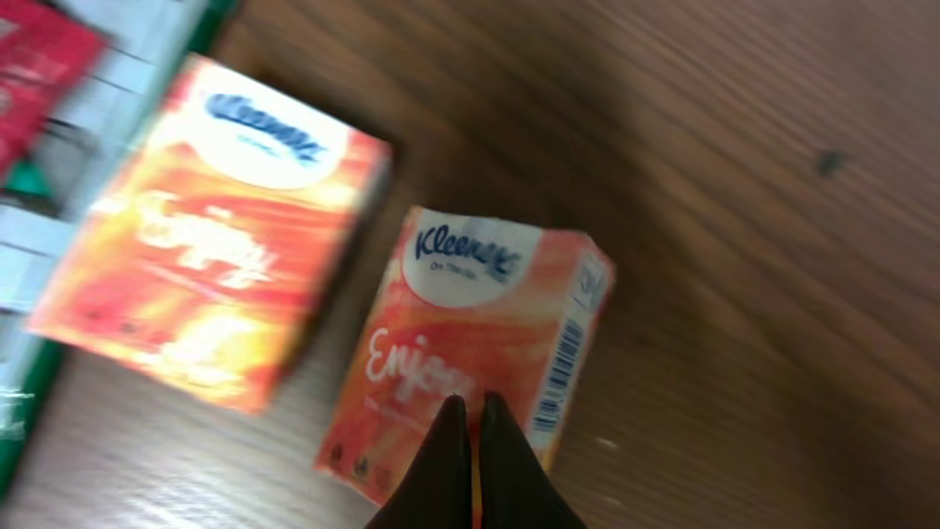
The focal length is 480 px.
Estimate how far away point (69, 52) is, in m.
0.12
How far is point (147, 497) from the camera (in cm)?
12.4
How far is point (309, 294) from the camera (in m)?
0.11
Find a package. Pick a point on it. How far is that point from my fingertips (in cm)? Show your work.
Where the fingertips would meet: pixel (464, 437), depth ≈ 9.5 cm
Package: pixel (184, 293), depth ≈ 10.6 cm
Forward = object depth − fingertip depth = 10.6 − 9.5 = 1.1 cm
Right of the fingertips ≈ -6.3 cm
Down from the fingertips ≈ -2.8 cm
Straight-line distance = √(forward² + right² + down²) = √(1.1² + (-6.3)² + (-2.8)²) = 7.0 cm
